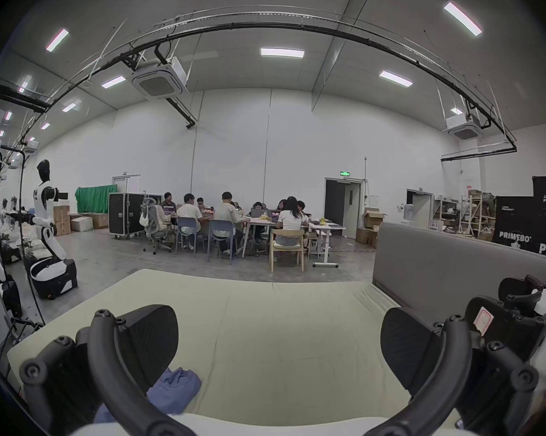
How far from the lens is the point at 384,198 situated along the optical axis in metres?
6.211

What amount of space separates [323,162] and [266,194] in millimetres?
2280

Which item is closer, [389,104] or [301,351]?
[301,351]

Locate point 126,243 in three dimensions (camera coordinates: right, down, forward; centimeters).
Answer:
(-380.6, 64.6, 376.2)

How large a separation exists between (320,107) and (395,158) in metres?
3.623

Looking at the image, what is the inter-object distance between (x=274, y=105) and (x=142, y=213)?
17.993ft

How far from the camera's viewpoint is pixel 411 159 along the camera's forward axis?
6113 mm

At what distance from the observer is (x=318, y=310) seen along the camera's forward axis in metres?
0.956

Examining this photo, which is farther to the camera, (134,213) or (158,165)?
(158,165)

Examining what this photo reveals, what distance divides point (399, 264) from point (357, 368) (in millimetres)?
763

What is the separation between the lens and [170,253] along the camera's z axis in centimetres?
343.8

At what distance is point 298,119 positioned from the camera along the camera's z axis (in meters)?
5.888

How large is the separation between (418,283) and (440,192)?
9199 millimetres

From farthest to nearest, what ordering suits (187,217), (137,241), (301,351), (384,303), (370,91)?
1. (370,91)
2. (137,241)
3. (187,217)
4. (384,303)
5. (301,351)

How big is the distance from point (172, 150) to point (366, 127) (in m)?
7.344

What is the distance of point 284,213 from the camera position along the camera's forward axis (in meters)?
2.976

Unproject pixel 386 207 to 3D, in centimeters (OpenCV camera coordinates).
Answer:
(442.4, -43.4, 624.2)

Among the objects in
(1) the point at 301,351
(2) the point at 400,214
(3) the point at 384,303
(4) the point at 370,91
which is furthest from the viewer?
(2) the point at 400,214

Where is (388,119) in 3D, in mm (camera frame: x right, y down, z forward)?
(4768, -4148, 5944)

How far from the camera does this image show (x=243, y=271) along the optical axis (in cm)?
289.3

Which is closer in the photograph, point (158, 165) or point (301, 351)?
point (301, 351)

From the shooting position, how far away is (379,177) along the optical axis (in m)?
6.134

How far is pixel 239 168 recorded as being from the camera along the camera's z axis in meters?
5.952
